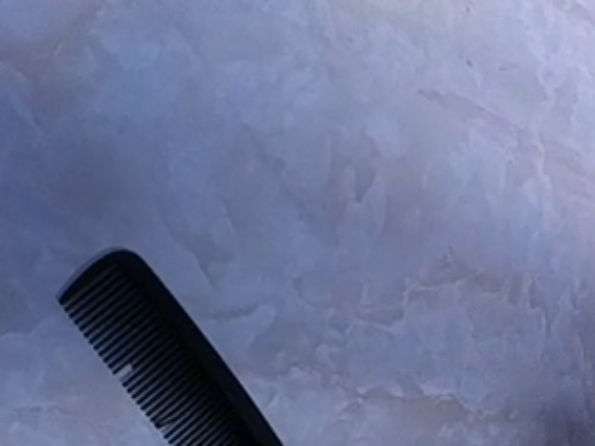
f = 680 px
Looking at this photo, what's the depth of the point at (313,239)?
(A) 104.1 centimetres
(B) 228.5 centimetres
(C) 21.6 centimetres
(D) 47.4 centimetres
Answer: (C)
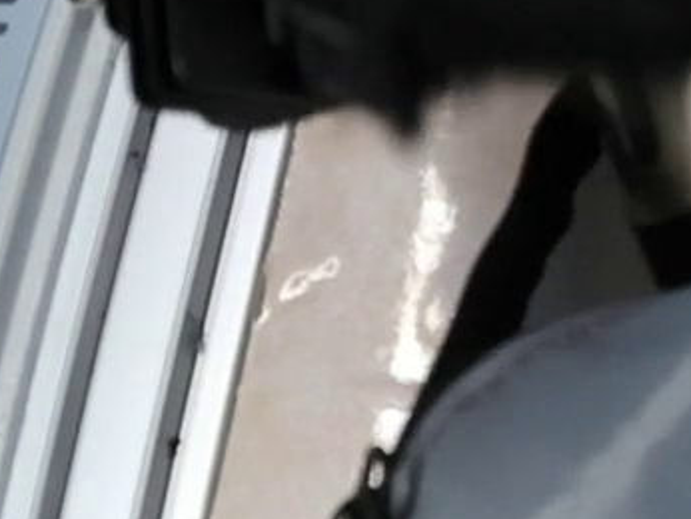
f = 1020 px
Looking at this photo, what's the depth of the point at (32,490)?
(A) 41.7 centimetres
(B) 25.8 centimetres
Answer: (B)
